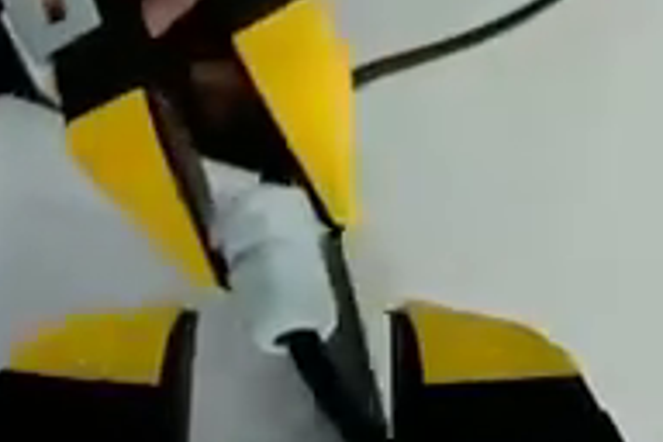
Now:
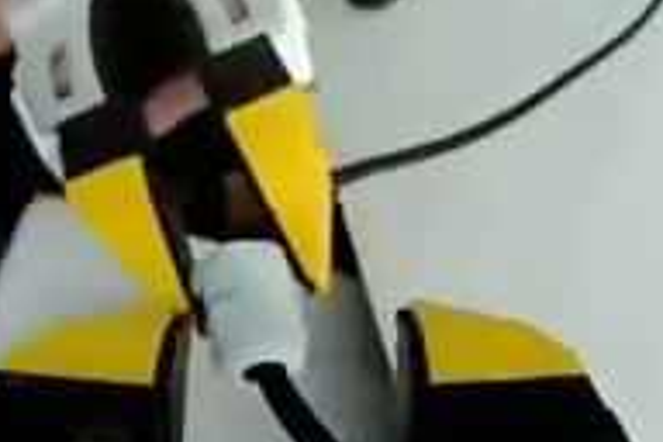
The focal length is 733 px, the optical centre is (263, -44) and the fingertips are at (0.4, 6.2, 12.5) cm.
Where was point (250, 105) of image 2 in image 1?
[259, 22]
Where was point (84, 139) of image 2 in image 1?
[83, 73]
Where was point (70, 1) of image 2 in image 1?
out of view
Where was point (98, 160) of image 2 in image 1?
[100, 98]
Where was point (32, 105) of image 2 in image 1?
[23, 28]
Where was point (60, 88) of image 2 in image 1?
[52, 8]
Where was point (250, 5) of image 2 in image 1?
out of view
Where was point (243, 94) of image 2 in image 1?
[251, 9]
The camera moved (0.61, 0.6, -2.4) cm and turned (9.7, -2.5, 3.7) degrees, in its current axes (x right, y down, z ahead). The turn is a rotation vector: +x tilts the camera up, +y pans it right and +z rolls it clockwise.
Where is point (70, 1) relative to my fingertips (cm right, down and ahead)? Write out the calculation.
Match in image 1: out of view, so can't triangulate
Depth ≈ 21.9 cm
Right of the camera = (x − centre x) × depth / focal length = (70 − 263) × 21.9 / 733 = -5.8 cm
Down from the camera = (y − centre y) × depth / focal length = (1 − (-44)) × 21.9 / 733 = 1.3 cm
Offset = (right, down, depth) − fingertips = (-5.8, 1.3, 21.9) − (0.4, 6.2, 12.5) = (-6.2, -4.9, 9.4) cm
Between the fingers? no
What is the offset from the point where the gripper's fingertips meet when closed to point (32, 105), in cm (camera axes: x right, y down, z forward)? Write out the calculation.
Match in image 1: (23, 28)
Lens distortion: too large to triangulate
Depth ≈ 19.7 cm
Right of the camera ≈ -6.5 cm
Down from the camera ≈ 4.2 cm
Offset = (right, down, depth) − fingertips = (-6.5, 4.2, 19.7) − (0.4, 6.2, 12.5) = (-6.9, -2.0, 7.2) cm
Between the fingers? no
